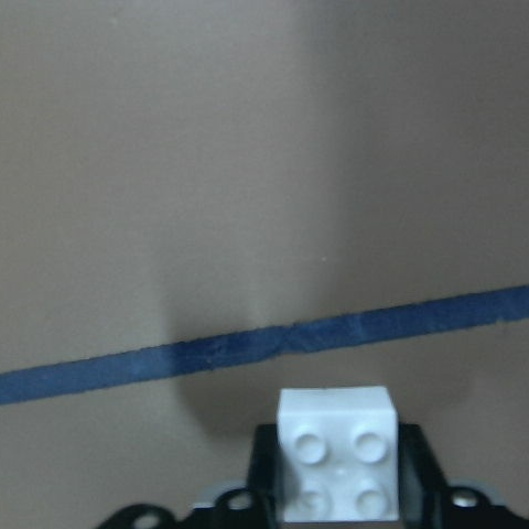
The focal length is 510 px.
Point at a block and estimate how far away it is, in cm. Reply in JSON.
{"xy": [338, 441], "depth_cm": 14.5}
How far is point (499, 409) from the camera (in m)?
0.163
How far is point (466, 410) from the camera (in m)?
0.164
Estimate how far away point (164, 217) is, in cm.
16.1
